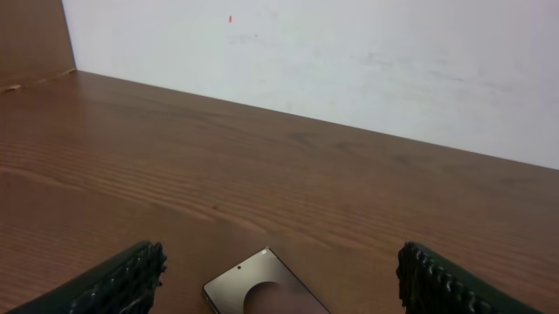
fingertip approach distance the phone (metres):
0.10
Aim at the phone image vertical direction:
down
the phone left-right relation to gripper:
left
